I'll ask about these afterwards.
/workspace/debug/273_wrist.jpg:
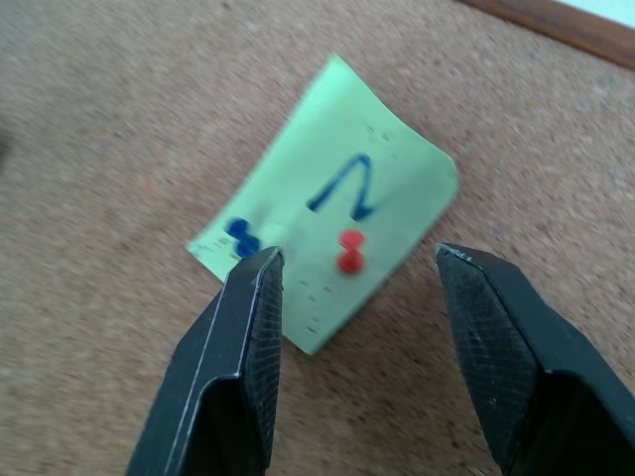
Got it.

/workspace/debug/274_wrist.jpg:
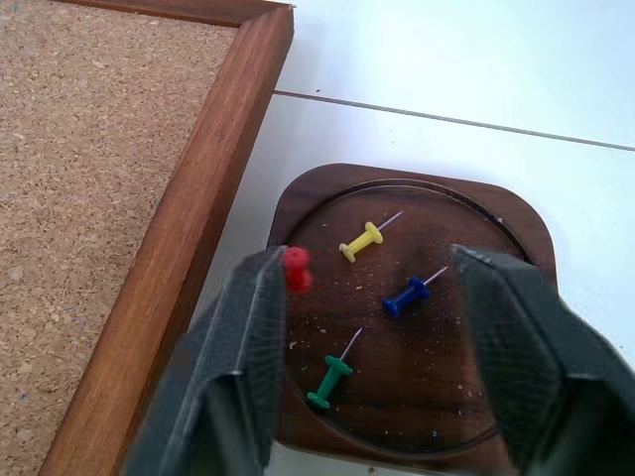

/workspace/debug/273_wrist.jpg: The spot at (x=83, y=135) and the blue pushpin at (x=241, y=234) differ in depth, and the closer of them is the blue pushpin at (x=241, y=234).
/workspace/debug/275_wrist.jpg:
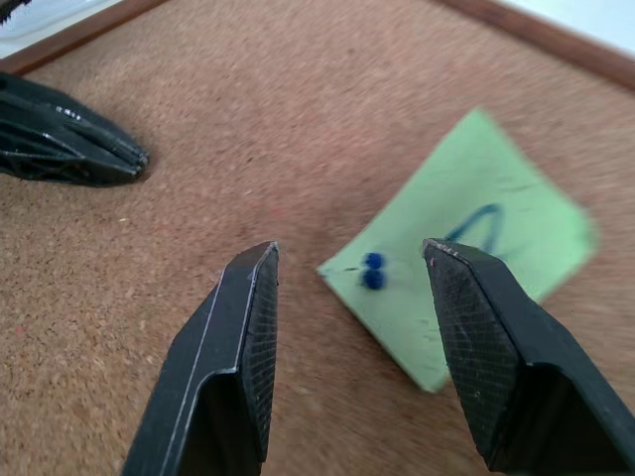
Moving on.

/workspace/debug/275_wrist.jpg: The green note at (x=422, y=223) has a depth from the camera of 13 cm.
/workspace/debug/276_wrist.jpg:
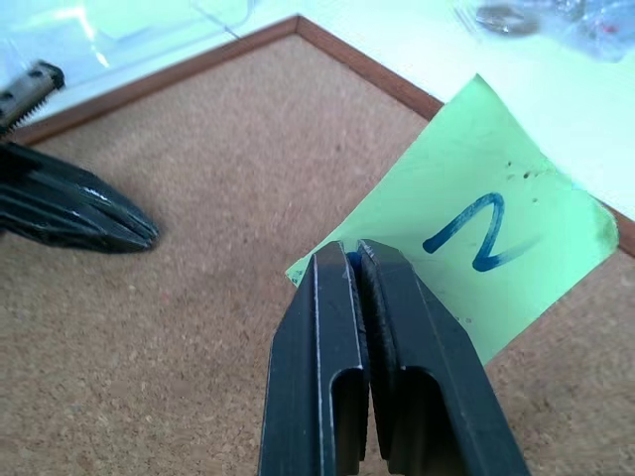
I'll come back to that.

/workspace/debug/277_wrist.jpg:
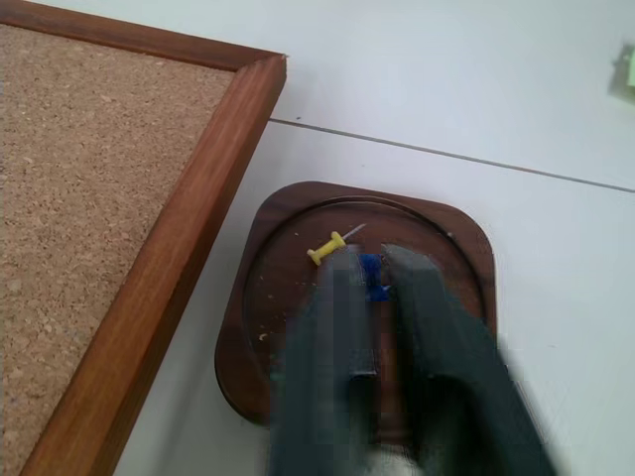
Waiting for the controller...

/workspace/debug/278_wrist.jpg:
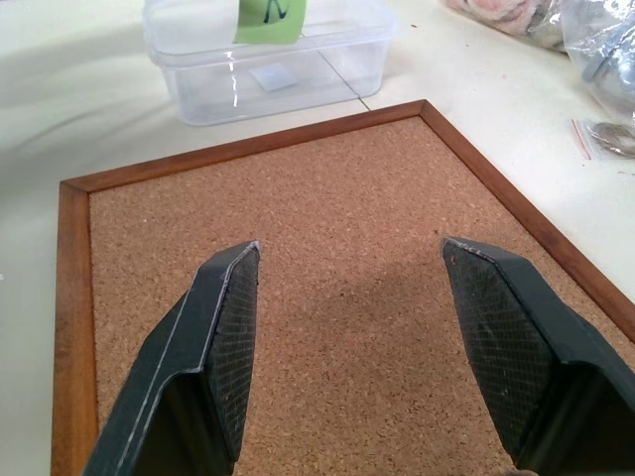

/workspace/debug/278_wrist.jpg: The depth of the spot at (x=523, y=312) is 7 cm.
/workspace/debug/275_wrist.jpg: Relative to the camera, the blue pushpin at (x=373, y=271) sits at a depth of 12 cm.
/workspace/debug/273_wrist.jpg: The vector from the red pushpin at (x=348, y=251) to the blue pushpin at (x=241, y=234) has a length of 3 cm.
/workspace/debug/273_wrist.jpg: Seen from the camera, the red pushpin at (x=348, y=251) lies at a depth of 11 cm.
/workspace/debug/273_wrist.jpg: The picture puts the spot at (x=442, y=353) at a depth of 9 cm.
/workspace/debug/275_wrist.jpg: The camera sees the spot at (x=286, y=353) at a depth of 11 cm.
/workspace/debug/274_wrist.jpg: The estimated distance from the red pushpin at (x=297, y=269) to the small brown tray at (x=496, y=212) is 8 cm.
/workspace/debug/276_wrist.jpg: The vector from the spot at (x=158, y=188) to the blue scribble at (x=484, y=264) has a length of 16 cm.
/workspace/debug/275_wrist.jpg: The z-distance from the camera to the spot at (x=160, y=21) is 22 cm.
